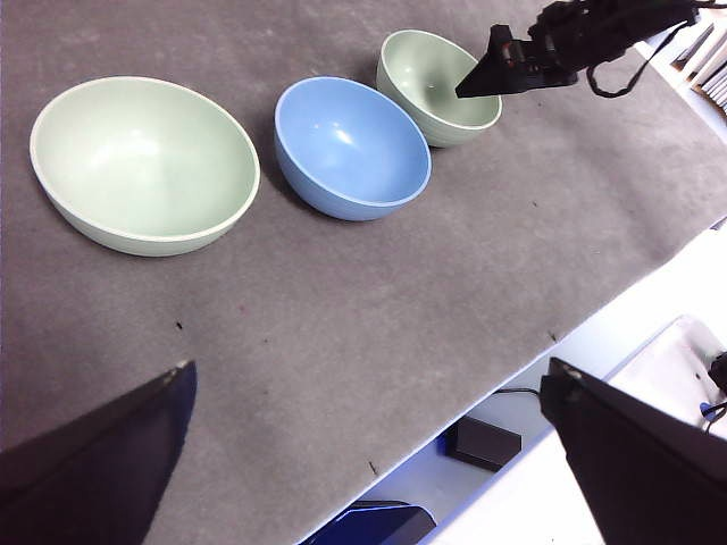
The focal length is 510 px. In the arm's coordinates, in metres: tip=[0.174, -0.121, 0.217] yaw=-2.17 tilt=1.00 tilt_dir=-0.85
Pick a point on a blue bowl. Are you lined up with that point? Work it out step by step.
Blue bowl: pixel (352, 152)
Going straight down, the gripper lands at: (237, 517)
Error right in the image ≈ 0.057 m
Error up in the image ≈ 0.309 m
Image right, in the arm's axes = (cos(yaw), sin(yaw)) = (cos(-2.17), sin(-2.17)) = (-0.564, -0.826)
Image up, in the arm's axes = (-sin(yaw), cos(yaw)) = (0.826, -0.564)
Move = error right · image right + error up · image up = 0.057 · (-0.564, -0.826) + 0.309 · (0.826, -0.564) = (0.223, -0.221) m
New position = tip + move = (0.174, -0.121) + (0.223, -0.221) = (0.397, -0.342) m
Length of the move = √(0.223² + (-0.221)²) = 0.314 m
Lined up (within 0.02 m)? 0.314 ≥ 0.02, so no
